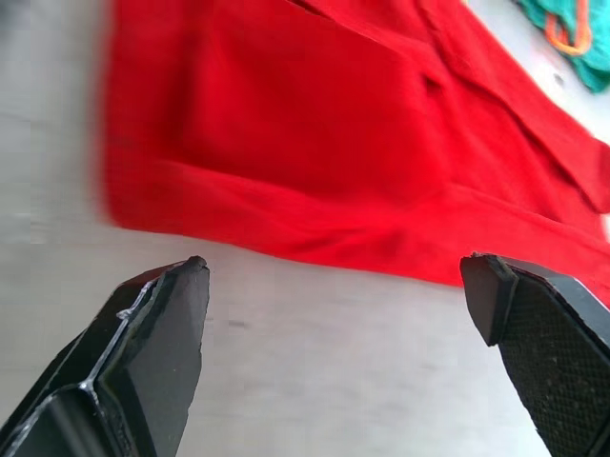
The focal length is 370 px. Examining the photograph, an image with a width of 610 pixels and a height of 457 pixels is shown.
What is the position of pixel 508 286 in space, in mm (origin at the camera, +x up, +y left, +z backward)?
(-13, -44, -80)

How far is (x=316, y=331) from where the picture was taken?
13.7cm

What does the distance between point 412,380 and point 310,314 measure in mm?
55

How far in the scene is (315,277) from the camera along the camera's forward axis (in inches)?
5.42

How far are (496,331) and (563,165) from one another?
268mm

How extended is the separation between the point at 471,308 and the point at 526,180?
0.193 metres

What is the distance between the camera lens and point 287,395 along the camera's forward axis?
12.7 cm

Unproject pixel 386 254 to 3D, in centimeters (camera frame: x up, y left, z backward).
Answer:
(-1.2, -3.4, -15.5)

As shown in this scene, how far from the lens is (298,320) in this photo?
133mm

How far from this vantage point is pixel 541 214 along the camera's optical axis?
24.5cm

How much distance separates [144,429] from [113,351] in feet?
0.051

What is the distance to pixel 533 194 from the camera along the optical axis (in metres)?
0.248

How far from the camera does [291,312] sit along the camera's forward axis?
5.20 inches

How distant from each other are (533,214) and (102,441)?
254mm

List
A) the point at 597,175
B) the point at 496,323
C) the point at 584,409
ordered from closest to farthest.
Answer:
1. the point at 584,409
2. the point at 496,323
3. the point at 597,175

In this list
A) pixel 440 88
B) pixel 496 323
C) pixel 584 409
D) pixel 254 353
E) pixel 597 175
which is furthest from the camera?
pixel 597 175

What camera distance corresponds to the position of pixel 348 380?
141mm

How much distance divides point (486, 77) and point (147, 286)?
0.809 feet

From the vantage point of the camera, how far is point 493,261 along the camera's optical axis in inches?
3.42

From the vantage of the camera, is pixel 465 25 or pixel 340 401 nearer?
pixel 340 401

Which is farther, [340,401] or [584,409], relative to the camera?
[340,401]

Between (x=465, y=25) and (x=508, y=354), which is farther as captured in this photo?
(x=465, y=25)

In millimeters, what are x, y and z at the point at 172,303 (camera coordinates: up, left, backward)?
(-15, 25, -71)
